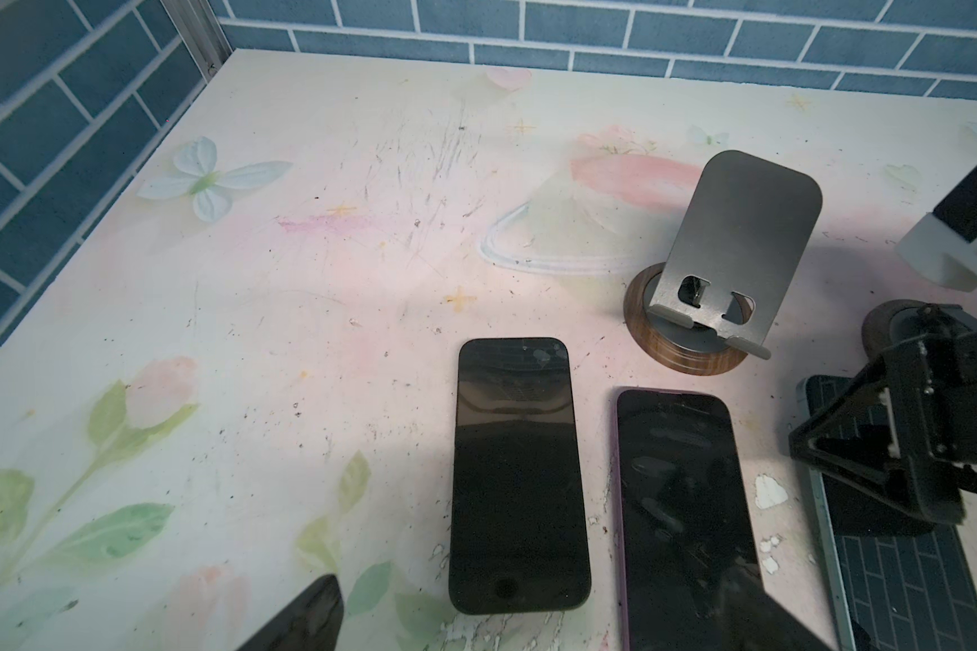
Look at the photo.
Operator: in this photo, which way does the dark phone near column 685, row 519 have to slide to end up at the black phone near column 520, row 550: right or left?
Robot: left
Operator: Considering only width, is the black phone near column 520, row 550 narrow enough to pass between fingers opened to 0.03 metres?
Robot: No
